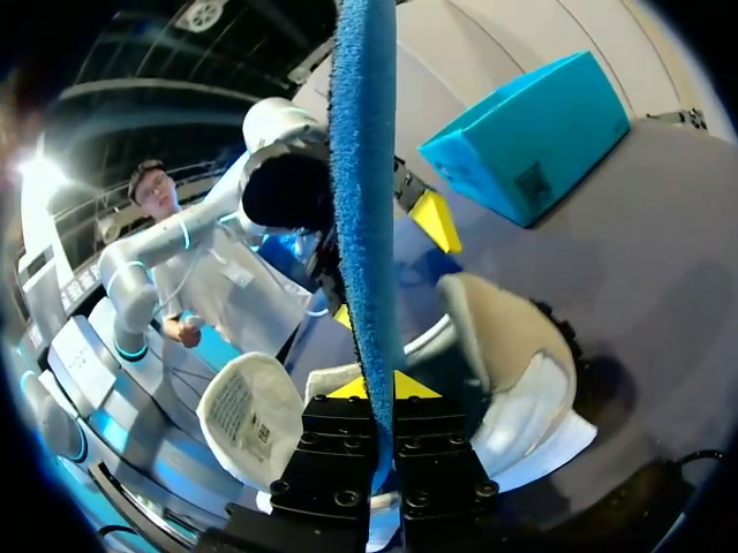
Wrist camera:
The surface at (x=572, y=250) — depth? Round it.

about 0.18 meters

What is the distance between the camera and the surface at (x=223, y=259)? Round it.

about 0.72 meters

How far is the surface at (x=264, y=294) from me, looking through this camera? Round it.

about 0.80 meters

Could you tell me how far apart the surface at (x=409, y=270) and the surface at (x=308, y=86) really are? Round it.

about 1.85 meters

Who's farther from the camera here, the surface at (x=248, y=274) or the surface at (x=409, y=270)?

the surface at (x=248, y=274)

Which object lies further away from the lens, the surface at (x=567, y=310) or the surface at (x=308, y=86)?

the surface at (x=308, y=86)

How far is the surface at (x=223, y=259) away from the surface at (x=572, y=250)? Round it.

about 0.93 meters

